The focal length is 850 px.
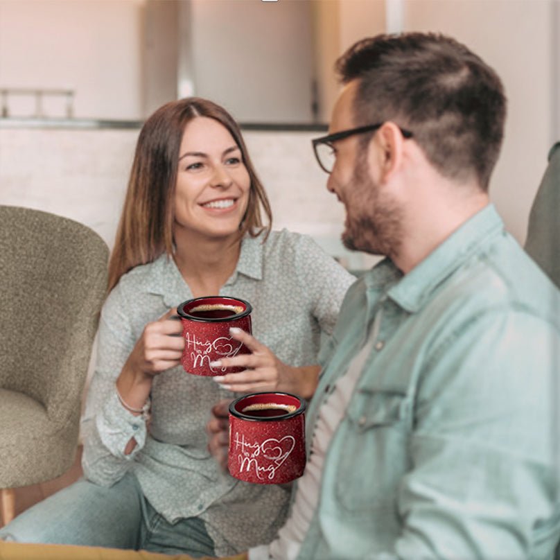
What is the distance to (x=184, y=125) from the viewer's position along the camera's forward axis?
154 cm

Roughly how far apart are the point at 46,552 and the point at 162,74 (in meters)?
2.23

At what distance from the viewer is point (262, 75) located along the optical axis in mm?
3180

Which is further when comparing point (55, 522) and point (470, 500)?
point (55, 522)

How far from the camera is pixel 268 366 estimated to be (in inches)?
49.0

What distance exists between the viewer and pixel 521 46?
159cm

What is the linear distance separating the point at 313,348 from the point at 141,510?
1.37ft

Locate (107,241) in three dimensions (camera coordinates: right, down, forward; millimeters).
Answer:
(-595, -132, 2938)

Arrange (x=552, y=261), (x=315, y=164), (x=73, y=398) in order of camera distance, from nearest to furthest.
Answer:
(x=552, y=261) < (x=73, y=398) < (x=315, y=164)

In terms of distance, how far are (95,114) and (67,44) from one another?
0.28 metres

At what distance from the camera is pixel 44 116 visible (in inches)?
121

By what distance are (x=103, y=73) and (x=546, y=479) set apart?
2758 mm

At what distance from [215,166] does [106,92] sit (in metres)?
1.81

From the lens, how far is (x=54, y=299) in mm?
1971

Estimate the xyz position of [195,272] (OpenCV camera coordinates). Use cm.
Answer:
(-16, -1, 160)

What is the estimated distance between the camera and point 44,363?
1969 mm

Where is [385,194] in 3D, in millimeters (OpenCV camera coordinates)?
(116, -95, 946)

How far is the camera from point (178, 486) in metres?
1.49

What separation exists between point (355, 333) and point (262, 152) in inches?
76.4

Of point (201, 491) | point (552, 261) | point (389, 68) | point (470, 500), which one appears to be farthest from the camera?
point (201, 491)

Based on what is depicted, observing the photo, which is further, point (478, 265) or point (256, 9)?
point (256, 9)

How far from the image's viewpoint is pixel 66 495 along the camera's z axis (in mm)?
1432
